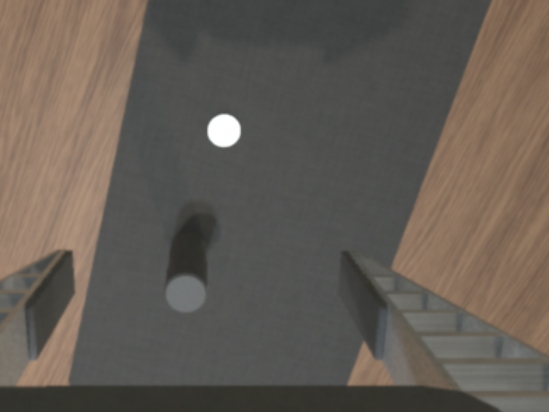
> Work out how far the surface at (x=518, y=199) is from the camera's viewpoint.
about 39.5 cm
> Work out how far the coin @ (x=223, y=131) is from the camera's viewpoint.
about 33.3 cm
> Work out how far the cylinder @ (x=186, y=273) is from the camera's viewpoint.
about 29.5 cm
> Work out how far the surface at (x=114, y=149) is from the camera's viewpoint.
about 32.6 cm
